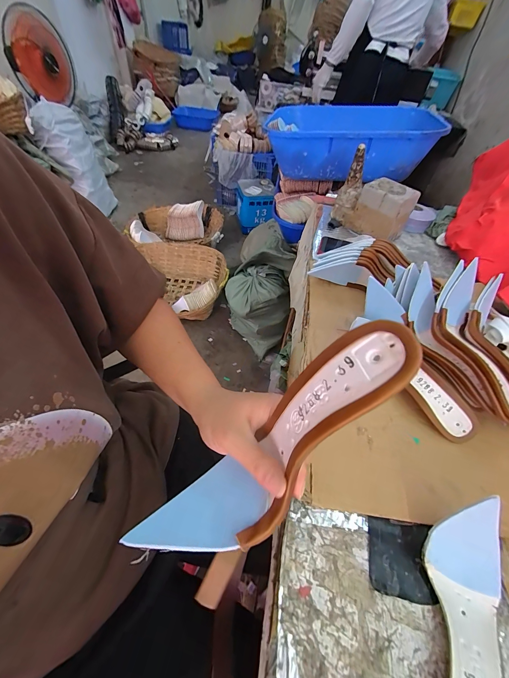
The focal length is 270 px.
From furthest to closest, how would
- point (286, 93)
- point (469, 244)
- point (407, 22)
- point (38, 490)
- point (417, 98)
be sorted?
point (286, 93), point (417, 98), point (407, 22), point (469, 244), point (38, 490)

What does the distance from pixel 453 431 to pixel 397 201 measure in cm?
53.3

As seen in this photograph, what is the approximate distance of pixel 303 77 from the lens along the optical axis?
202.6 cm

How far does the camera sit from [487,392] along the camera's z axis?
382 millimetres

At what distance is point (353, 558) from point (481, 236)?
69.9 centimetres

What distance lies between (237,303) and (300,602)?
104.6 centimetres

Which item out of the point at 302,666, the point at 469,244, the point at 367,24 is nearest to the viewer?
the point at 302,666

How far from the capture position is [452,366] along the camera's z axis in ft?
1.339

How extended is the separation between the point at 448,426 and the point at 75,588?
479 millimetres

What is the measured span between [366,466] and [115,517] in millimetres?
309

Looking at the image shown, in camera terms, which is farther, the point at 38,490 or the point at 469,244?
the point at 469,244

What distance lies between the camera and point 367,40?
1.324 metres

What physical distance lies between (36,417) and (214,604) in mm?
323

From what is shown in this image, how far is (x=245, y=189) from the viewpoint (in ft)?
6.596

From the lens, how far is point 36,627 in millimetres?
250

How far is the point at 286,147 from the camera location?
0.932m

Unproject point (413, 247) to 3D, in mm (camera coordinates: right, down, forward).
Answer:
(420, -242, 720)

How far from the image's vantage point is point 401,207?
2.130 ft

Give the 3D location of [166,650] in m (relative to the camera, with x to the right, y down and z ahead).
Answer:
(-0.097, 0.345, 0.301)

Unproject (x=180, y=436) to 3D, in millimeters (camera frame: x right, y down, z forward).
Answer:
(-117, 155, 432)

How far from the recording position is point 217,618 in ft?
1.085

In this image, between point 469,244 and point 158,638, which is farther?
point 469,244

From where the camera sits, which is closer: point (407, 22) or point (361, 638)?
point (361, 638)
